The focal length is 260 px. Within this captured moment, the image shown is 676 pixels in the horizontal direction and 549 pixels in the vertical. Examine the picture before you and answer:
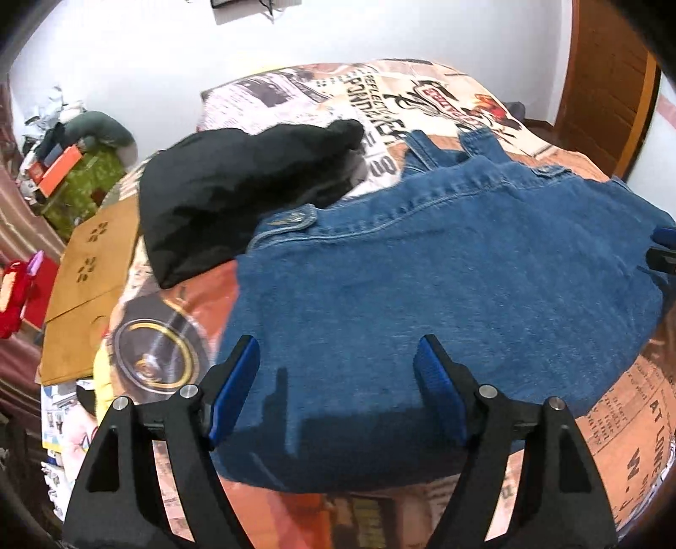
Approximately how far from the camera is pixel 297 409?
12.6 centimetres

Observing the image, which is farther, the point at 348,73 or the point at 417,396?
the point at 348,73

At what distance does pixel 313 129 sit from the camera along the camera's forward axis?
0.705 ft

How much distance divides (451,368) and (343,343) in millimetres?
76

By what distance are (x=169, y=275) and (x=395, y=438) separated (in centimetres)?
23.7

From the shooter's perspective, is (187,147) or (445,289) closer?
(445,289)

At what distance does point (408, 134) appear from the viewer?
243 millimetres

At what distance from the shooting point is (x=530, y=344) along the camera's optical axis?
0.410ft

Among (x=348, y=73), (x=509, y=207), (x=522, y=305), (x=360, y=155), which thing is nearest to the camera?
(x=522, y=305)

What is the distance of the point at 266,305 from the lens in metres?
0.171

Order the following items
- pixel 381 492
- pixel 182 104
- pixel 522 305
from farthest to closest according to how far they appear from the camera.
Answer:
pixel 182 104, pixel 522 305, pixel 381 492

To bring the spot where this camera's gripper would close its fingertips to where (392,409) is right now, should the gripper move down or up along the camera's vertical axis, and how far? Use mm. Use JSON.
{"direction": "down", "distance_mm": 36}

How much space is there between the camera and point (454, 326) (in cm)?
14.1

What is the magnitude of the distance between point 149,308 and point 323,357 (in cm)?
18.3

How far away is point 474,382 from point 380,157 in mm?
288

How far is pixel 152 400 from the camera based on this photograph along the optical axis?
159mm

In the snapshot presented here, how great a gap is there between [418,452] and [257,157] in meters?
0.242

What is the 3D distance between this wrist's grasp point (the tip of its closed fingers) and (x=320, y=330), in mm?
28

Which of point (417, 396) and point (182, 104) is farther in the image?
point (182, 104)

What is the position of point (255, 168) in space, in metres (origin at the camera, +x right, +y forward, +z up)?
(-0.071, 0.202, 0.090)

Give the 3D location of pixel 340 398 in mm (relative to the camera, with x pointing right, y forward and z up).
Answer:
(2, 127, -67)

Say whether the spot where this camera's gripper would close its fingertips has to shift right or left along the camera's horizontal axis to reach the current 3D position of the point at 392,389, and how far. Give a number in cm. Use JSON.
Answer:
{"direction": "right", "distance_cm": 2.9}

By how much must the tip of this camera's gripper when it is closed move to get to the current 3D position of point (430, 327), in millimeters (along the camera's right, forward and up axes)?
(55, 14, 2)

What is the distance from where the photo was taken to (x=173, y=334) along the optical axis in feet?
0.627

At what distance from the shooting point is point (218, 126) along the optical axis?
380 mm

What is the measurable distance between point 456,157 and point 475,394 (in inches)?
9.77

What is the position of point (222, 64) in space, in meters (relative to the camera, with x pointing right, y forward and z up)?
(-0.562, 0.853, 1.011)
